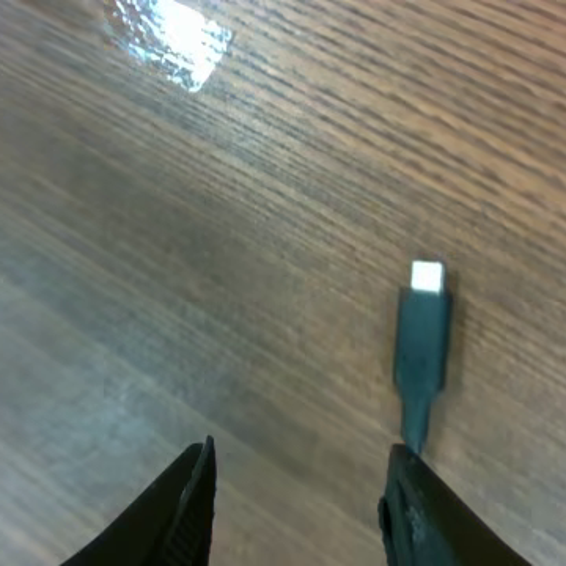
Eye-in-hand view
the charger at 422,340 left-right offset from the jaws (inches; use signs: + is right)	1
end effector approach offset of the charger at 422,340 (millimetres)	31
